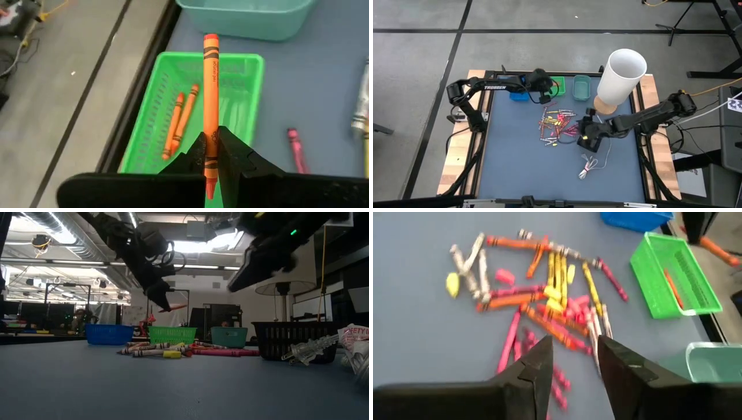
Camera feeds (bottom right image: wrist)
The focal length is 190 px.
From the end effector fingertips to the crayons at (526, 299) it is 149 mm.
